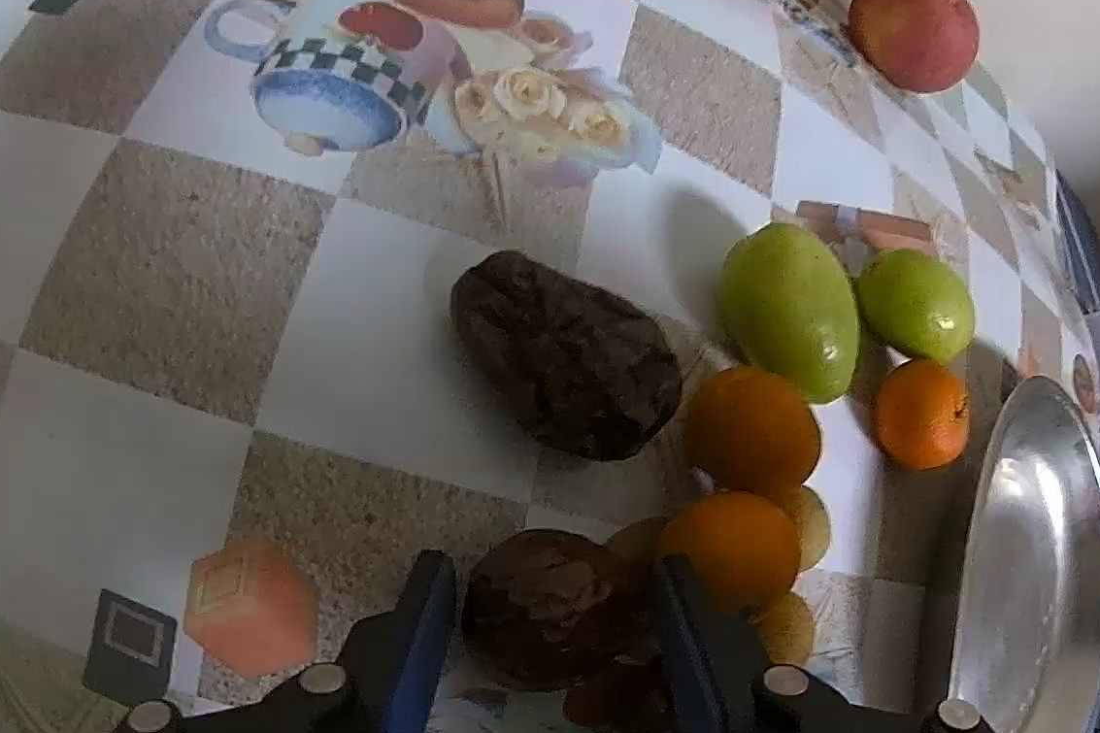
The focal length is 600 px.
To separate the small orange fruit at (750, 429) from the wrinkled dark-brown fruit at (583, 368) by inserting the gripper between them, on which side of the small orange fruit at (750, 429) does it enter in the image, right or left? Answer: Left.
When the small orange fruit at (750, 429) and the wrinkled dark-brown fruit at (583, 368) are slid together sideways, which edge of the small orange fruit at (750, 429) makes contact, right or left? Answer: Left.
